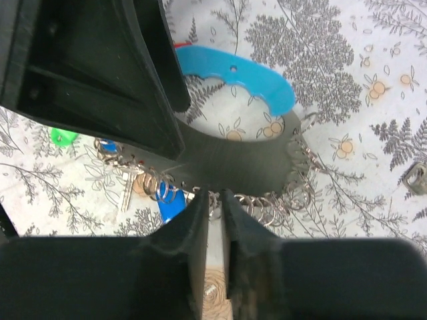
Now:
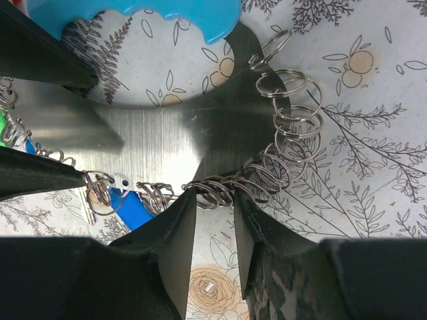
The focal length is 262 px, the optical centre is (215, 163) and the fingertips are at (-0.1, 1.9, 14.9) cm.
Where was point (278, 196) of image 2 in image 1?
[287, 216]
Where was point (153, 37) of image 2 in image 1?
[235, 97]
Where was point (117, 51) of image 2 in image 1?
[208, 96]
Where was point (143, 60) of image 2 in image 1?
[224, 106]
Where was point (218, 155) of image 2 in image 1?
[259, 180]
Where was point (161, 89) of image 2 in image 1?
[229, 126]
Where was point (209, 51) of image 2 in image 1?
[267, 115]
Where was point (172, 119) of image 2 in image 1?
[234, 149]
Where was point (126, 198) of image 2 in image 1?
[176, 195]
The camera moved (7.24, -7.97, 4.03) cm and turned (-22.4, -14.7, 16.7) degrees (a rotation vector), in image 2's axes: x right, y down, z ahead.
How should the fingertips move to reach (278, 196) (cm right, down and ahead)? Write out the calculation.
Same point in image 1: (287, 216)
Lens distortion: small
Without the rotation = (287, 216) rotated by (22.4, 14.7, -16.7) degrees = (367, 76)
Disparity in y = 76 - 196 = -120 px
Pixels from centre = 76 - 163 = -87 px
Depth = (focal length × move down - pixels from centre × move ahead) / disparity = (262 × (-7.97) - (-87) × 4.03) / (-120) = (-2088.14 - (-350.61)) / (-120) = -1737.53 / (-120) = 14.5 cm
Right of the camera = (x - centre x) × depth / focal length = (278 - 215) × 14.5 / 262 = 3.5 cm
Down from the camera = (y - centre y) × depth / focal length = (196 - 163) × 14.5 / 262 = 1.8 cm
Offset = (right, down, depth) - fingertips = (3.5, 1.8, 14.5) - (-0.1, 1.9, 14.9) = (3.6, -0.1, -0.4) cm
Between the fingers? maybe
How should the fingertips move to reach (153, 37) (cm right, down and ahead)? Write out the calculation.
Same point in image 1: (235, 97)
Lens distortion: small
Without the rotation = (235, 97) rotated by (22.4, 14.7, -16.7) degrees = (274, -53)
Disparity in x = 274 - 153 = 121 px
Pixels from centre = 274 - 215 = 59 px
Depth = (focal length × move right - pixels from centre × move ahead) / disparity = (262 × 7.24 - 59 × 4.03) / 121 = (1896.88 - 237.77) / 121 = 1659.11 / 121 = 13.7 cm
Right of the camera = (x - centre x) × depth / focal length = (153 - 215) × 13.7 / 262 = -3.2 cm
Down from the camera = (y - centre y) × depth / focal length = (37 - 163) × 13.7 / 262 = -6.6 cm
Offset = (right, down, depth) - fingertips = (-3.2, -6.6, 13.7) - (-0.1, 1.9, 14.9) = (-3.1, -8.5, -1.2) cm
Between the fingers? no
